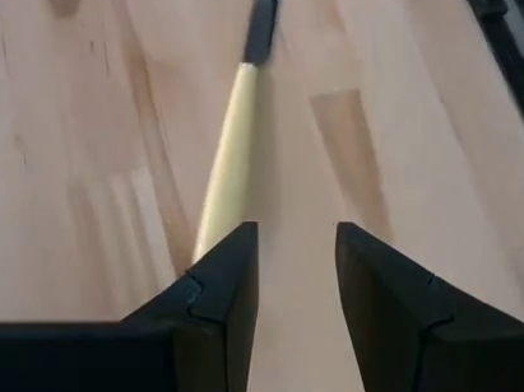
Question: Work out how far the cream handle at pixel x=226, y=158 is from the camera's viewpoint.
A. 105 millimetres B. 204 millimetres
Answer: B. 204 millimetres

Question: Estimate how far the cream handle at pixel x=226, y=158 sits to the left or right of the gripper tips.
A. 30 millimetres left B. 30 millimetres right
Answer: A. 30 millimetres left

